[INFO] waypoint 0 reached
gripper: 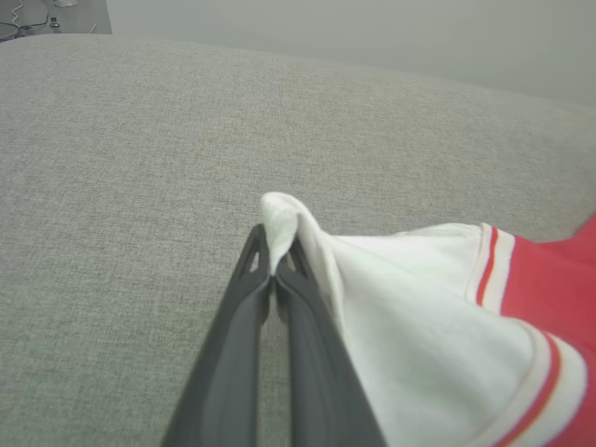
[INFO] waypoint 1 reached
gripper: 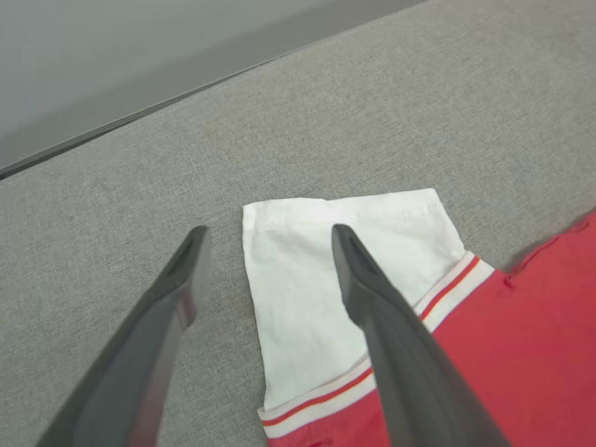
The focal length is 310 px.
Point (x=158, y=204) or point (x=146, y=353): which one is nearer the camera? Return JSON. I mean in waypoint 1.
{"result": "point (x=146, y=353)"}
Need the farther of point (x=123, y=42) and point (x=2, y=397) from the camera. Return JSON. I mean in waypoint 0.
{"result": "point (x=123, y=42)"}
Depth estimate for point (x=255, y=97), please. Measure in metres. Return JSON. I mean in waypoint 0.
{"result_m": 0.248}
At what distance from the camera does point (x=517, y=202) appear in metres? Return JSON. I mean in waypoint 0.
{"result_m": 0.220}
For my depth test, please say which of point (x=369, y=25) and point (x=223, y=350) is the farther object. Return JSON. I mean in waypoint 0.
{"result": "point (x=369, y=25)"}
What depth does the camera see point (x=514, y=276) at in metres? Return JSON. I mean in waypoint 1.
{"result_m": 0.209}
